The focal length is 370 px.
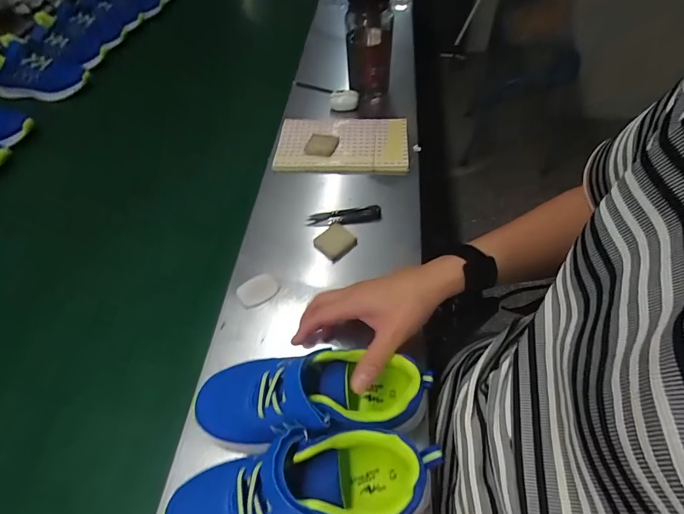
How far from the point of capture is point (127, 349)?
426mm

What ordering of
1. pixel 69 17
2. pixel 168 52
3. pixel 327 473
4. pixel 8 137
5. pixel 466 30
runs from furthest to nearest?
pixel 466 30 > pixel 168 52 > pixel 69 17 > pixel 8 137 > pixel 327 473

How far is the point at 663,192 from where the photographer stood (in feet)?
0.68

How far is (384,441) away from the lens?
0.29 metres

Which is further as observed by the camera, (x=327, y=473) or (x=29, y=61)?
(x=29, y=61)

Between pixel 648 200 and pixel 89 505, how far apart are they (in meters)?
0.54

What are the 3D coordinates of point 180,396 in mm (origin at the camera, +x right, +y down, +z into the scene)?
(-190, 164, 435)

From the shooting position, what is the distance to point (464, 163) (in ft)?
5.56

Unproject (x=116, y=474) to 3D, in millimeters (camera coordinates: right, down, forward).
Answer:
(-241, 233, 394)

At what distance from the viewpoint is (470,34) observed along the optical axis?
1989 mm

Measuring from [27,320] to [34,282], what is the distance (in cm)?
4.1

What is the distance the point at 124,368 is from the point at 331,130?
1.488 ft

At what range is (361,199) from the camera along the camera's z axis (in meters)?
0.62

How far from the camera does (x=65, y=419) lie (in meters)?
0.40

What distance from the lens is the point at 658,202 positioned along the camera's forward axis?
20.9 centimetres

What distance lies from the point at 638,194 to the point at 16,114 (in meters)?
0.96

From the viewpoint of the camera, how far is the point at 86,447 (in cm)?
39.4

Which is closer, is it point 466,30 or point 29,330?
point 29,330

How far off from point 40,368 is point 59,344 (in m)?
0.03

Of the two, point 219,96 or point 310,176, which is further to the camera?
point 219,96

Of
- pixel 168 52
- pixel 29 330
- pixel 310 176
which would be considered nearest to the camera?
pixel 29 330

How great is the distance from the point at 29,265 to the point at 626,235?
54.2 cm

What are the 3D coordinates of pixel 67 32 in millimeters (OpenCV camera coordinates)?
(-683, -559, 919)
